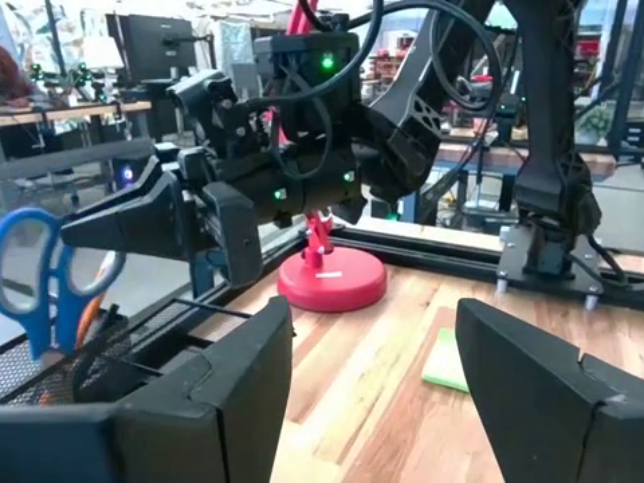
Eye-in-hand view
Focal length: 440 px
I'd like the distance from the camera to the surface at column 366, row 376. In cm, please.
42.3
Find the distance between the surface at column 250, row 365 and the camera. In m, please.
0.070
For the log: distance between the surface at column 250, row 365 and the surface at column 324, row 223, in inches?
19.7
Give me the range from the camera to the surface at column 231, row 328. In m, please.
0.503
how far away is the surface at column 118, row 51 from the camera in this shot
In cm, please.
377.7
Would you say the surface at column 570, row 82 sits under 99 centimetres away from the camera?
Yes
